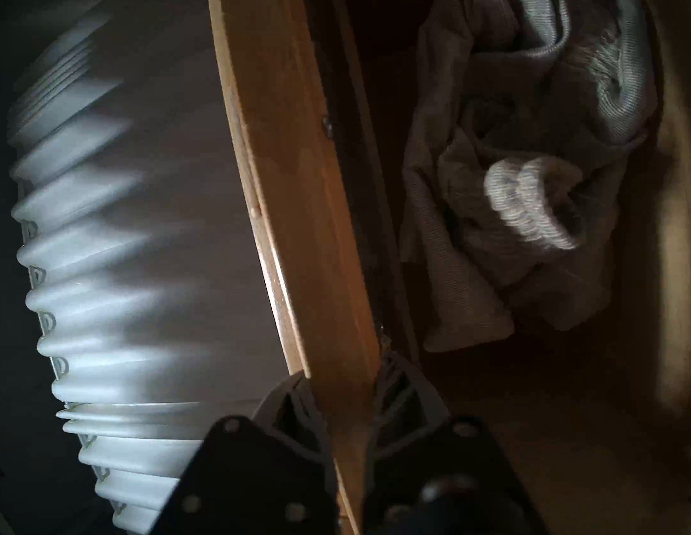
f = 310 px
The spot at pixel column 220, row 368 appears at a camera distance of one hundred eleven centimetres.
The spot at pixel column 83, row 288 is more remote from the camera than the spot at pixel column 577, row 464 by one hundred eight centimetres.
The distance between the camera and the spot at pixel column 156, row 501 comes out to one hundred twenty-seven centimetres.
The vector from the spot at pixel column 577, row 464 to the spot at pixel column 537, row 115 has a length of twenty centimetres.
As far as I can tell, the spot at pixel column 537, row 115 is sixteen centimetres from the camera.
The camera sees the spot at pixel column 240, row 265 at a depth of one hundred five centimetres.
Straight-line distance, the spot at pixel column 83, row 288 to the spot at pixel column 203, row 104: ninety-five centimetres.
